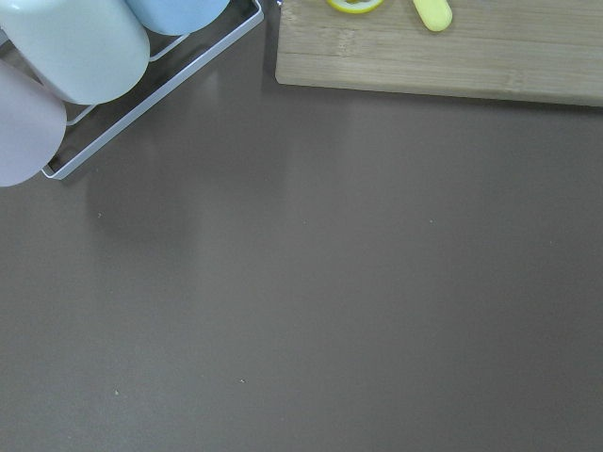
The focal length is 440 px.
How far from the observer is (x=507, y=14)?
339mm

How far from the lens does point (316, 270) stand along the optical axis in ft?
1.196

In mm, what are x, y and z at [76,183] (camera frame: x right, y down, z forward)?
(-194, -39, 378)

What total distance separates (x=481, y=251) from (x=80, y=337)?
0.346 meters

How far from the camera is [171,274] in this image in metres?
0.373

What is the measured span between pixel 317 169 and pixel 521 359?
0.743ft

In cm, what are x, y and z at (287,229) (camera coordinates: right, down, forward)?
(-1.2, 0.1, 36.6)

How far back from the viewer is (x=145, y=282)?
37.4 cm

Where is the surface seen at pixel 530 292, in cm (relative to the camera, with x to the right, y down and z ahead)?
(18.5, 5.2, 35.3)

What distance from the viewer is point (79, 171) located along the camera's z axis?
0.377 m

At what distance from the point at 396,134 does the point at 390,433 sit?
0.247 metres

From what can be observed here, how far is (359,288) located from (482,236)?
108 millimetres

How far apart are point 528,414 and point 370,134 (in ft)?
0.858

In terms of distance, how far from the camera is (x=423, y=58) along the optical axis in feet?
1.127

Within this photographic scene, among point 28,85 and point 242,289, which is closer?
point 28,85

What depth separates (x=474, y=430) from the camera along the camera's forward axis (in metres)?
0.357

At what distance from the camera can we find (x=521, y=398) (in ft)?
1.162

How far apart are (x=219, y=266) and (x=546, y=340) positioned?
0.274 metres

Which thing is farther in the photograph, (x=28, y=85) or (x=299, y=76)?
(x=299, y=76)

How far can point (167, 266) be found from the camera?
37.3 centimetres
